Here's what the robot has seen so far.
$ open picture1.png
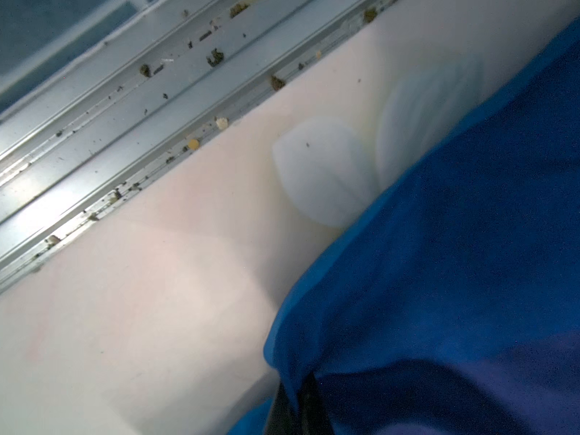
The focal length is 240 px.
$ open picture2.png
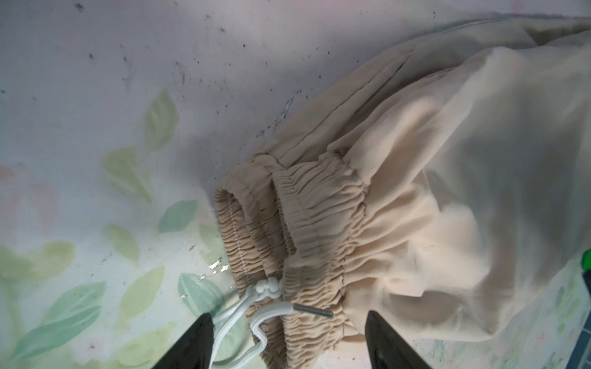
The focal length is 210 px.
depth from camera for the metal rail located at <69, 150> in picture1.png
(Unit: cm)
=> about 8.6 centimetres
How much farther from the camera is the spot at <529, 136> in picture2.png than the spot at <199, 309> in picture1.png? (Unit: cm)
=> 11.5 centimetres
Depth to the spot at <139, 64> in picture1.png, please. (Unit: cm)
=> about 8.5 centimetres
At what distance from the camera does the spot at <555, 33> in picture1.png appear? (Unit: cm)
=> about 9.1 centimetres
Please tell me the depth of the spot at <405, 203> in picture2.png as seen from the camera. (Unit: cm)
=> about 10.7 centimetres
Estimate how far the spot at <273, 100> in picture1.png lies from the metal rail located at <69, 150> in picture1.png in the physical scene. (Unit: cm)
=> about 7.1 centimetres
